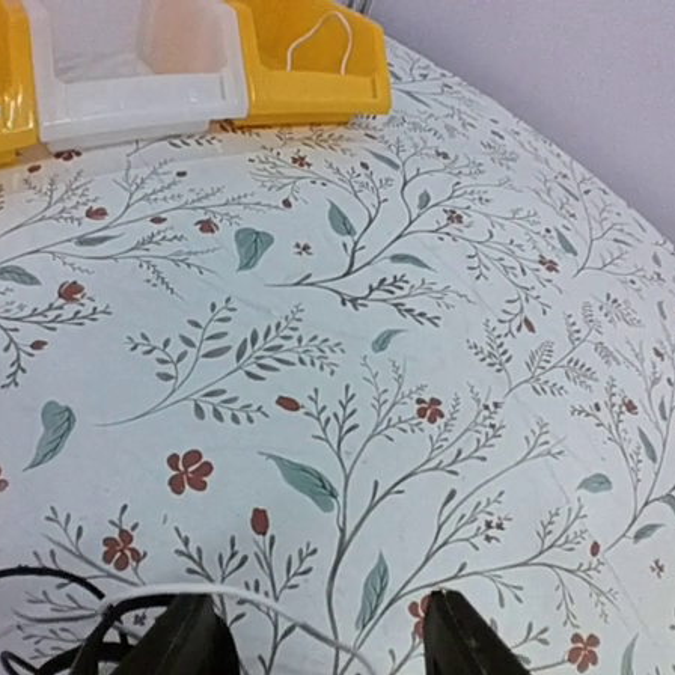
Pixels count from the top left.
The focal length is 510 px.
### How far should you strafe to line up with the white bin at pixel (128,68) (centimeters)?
14.6 cm to the left, approximately.

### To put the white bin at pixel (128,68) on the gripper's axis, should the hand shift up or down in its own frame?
It's up.

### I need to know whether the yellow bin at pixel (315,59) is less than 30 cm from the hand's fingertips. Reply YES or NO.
NO

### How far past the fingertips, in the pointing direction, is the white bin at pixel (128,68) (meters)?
Roughly 0.328 m.

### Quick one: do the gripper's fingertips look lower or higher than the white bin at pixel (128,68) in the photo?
In the photo, the gripper's fingertips appear lower than the white bin at pixel (128,68).

